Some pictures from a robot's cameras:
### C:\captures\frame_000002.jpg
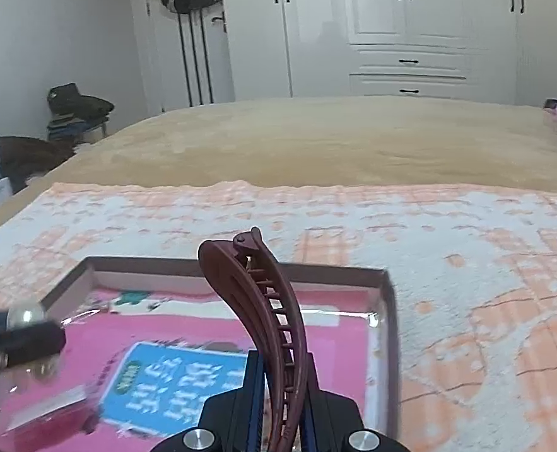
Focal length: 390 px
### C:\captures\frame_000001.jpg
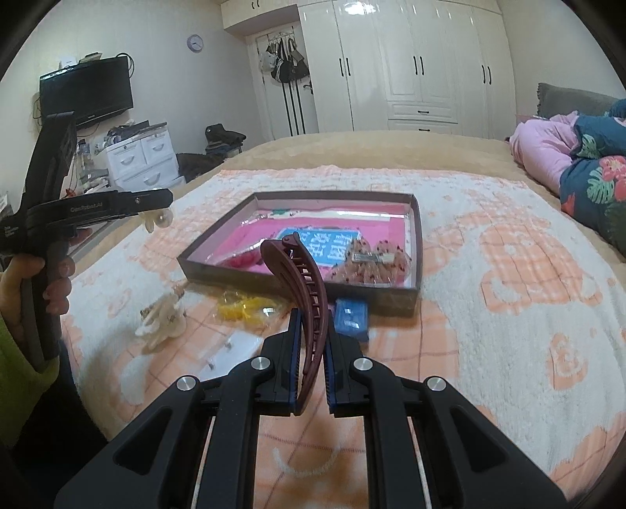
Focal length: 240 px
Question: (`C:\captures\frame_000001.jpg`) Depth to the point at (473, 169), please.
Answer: approx. 60.3 cm

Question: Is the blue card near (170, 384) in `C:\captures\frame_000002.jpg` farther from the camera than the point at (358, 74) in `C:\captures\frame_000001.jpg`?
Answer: no

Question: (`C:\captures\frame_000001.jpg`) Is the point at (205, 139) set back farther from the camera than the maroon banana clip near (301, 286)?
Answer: yes

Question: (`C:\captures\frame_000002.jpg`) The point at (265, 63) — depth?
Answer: approx. 251.7 cm

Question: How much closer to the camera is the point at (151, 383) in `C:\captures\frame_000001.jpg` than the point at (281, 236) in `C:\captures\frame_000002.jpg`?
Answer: 27.1 cm

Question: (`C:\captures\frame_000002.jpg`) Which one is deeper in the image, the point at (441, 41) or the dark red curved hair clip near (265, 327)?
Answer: the point at (441, 41)

